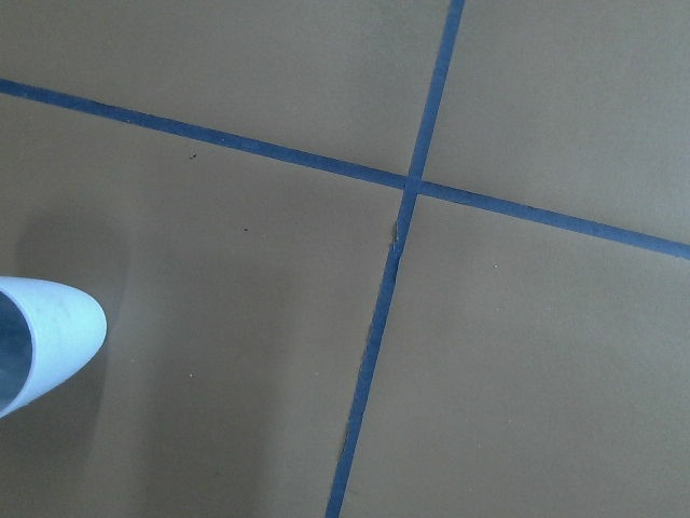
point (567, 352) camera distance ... 36 cm.
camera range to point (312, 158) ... 36 cm.
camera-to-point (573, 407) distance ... 36 cm.
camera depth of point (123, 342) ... 36 cm.
